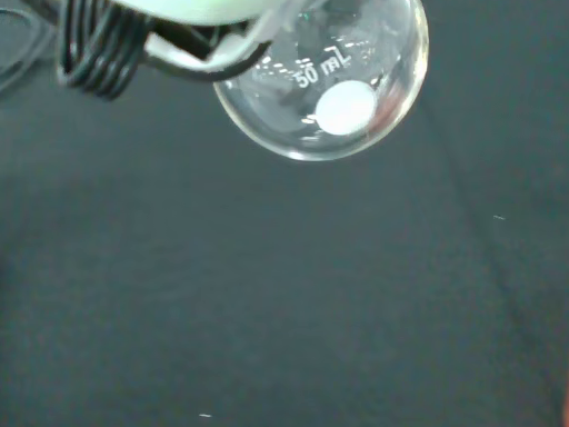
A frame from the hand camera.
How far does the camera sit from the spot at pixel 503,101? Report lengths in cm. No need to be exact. 39cm.
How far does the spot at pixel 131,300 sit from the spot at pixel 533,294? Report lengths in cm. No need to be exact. 19cm.
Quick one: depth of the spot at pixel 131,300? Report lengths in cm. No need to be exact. 34cm.
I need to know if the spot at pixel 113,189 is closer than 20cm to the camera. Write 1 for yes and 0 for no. 0
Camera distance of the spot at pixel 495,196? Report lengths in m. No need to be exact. 0.35m.
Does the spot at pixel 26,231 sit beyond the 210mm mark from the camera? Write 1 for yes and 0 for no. 1
